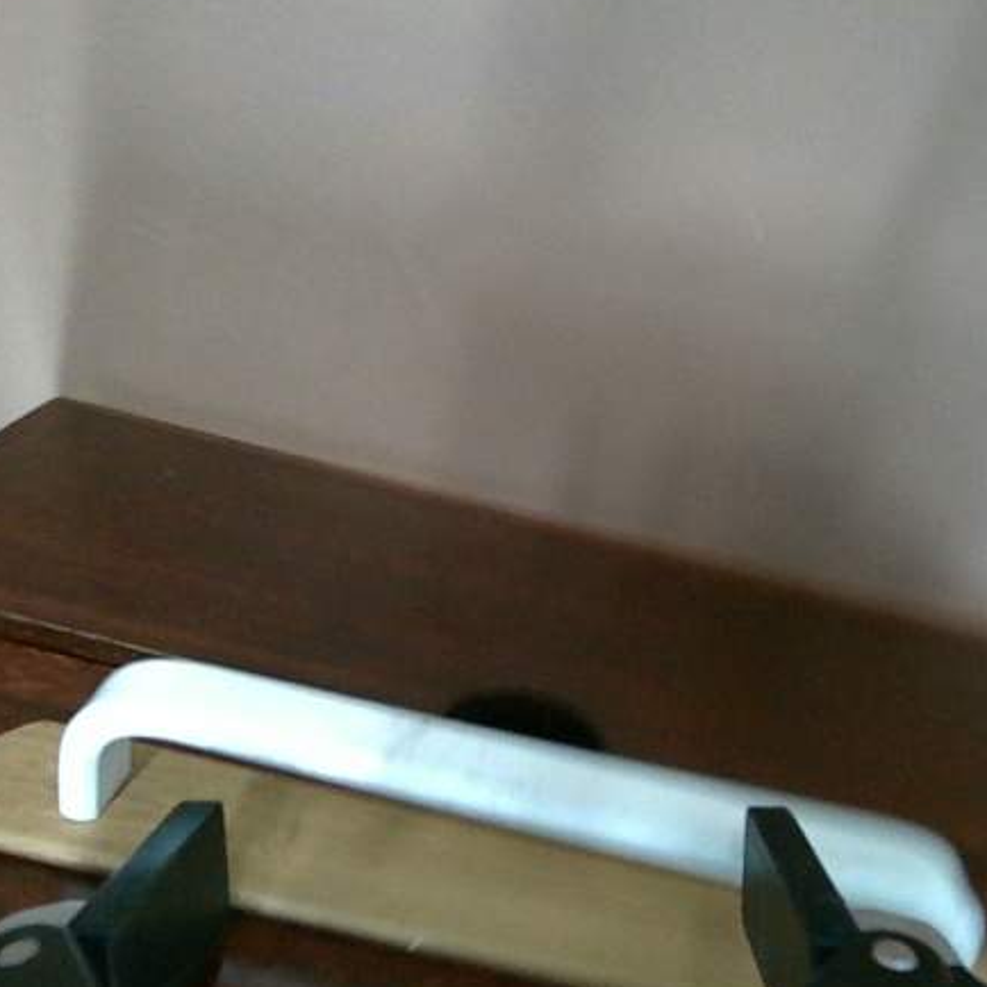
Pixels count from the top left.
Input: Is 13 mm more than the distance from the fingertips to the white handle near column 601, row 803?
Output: no
